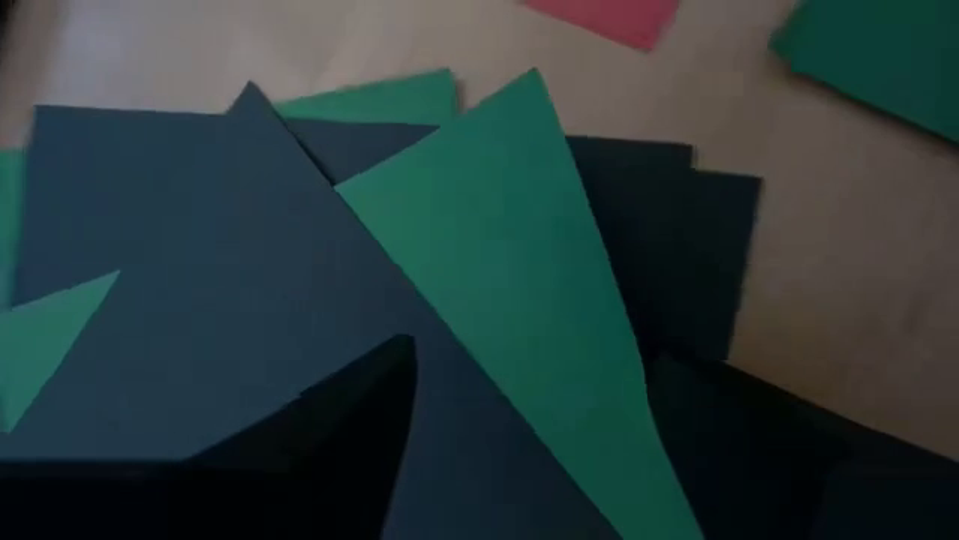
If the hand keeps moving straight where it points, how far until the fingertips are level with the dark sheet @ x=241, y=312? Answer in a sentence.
Counting only the direction the gripper points, the dark sheet @ x=241, y=312 is ahead of the jaw tips by 5.9 cm.

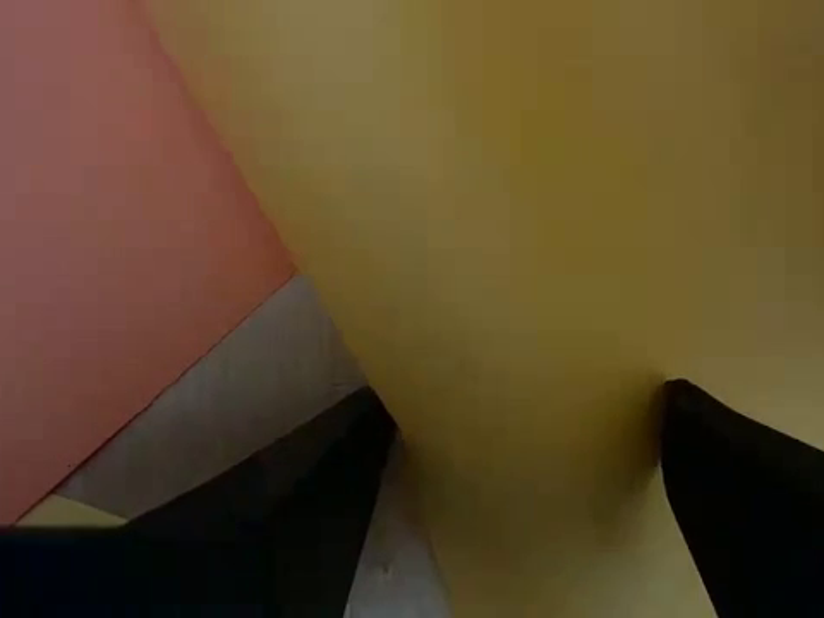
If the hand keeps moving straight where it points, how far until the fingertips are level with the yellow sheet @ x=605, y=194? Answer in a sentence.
Counting only the direction the gripper points, the yellow sheet @ x=605, y=194 is ahead of the jaw tips by 1.6 cm.

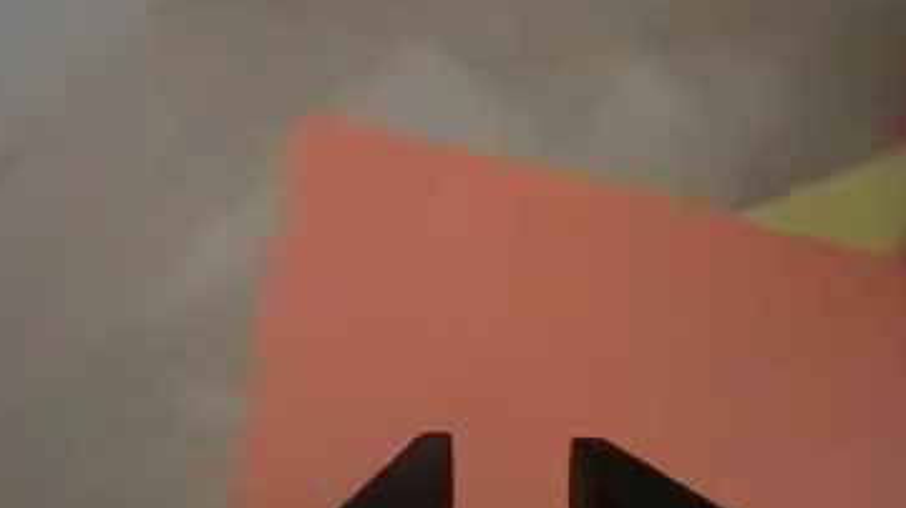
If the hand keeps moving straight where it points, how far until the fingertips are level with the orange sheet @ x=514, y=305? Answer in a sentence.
Counting only the direction the gripper points, the orange sheet @ x=514, y=305 is ahead of the jaw tips by 7.5 cm.

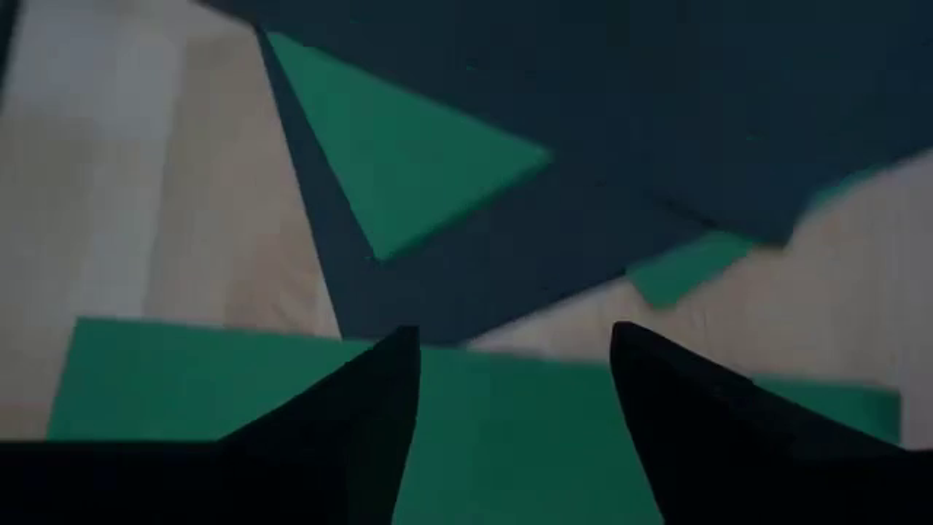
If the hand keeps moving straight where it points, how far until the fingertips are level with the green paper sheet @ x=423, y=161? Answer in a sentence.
Counting only the direction the gripper points, the green paper sheet @ x=423, y=161 is ahead of the jaw tips by 9.0 cm.

